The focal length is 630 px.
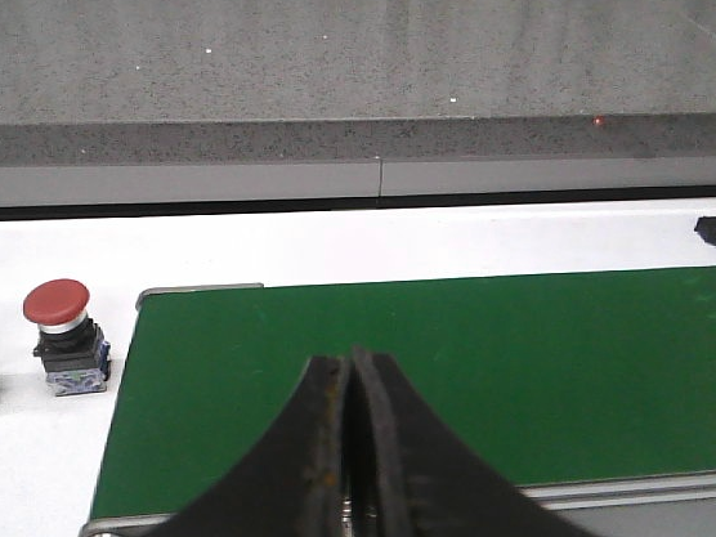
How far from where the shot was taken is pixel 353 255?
543mm

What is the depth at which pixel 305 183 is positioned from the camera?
0.58 meters

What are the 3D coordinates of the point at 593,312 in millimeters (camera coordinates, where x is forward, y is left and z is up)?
(394, -144, -27)

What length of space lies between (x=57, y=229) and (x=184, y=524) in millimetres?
562

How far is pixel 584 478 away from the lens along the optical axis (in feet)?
1.01

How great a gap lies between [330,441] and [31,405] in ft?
1.31

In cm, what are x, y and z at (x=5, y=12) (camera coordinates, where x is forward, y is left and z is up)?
(71.3, 40.3, 29.3)

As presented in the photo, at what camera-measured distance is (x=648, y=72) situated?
607 mm

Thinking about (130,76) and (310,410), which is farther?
(130,76)

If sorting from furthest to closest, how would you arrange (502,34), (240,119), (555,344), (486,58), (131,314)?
(502,34), (486,58), (240,119), (131,314), (555,344)

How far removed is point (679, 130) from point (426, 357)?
0.35m

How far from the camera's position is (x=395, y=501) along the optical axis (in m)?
0.07

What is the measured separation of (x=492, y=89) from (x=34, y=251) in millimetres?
429

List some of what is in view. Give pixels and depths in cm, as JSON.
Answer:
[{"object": "red button", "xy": [61, 339], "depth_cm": 39.3}]

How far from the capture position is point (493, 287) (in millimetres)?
409

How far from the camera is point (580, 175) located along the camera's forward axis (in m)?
0.60

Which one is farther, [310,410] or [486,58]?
[486,58]

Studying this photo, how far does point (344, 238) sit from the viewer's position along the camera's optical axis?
0.56 m
